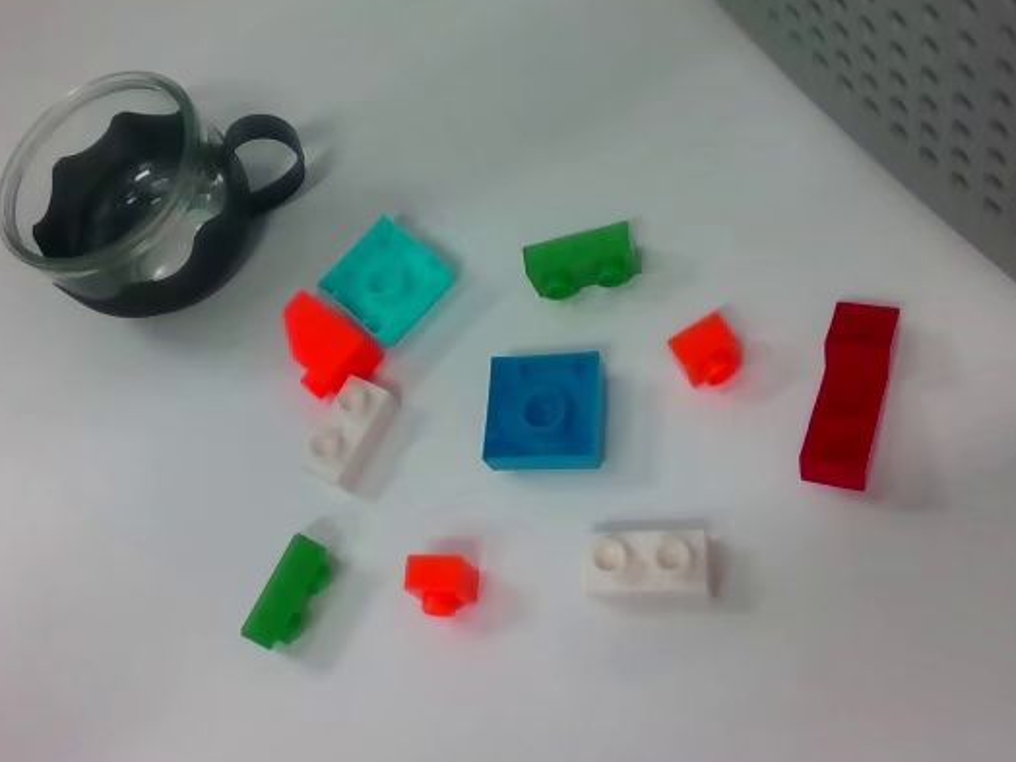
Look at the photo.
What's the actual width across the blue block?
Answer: 3.4cm
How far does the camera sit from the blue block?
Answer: 32.9cm
